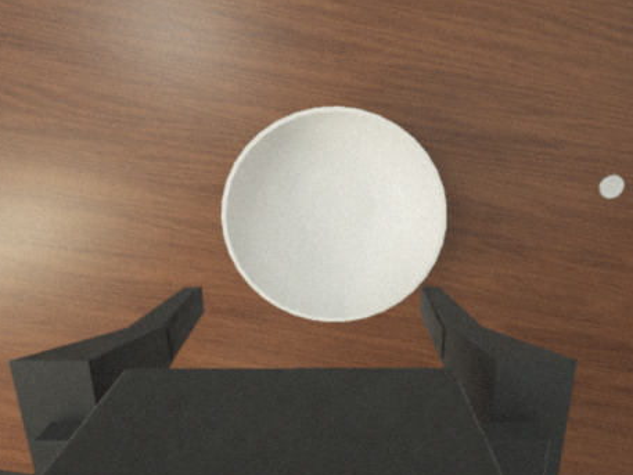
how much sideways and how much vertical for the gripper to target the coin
right by 25.5 centimetres, up by 1.1 centimetres

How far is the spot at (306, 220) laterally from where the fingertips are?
left by 1.6 centimetres

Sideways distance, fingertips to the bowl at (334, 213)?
right by 0.9 centimetres

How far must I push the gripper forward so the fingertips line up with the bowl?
around 18.1 centimetres

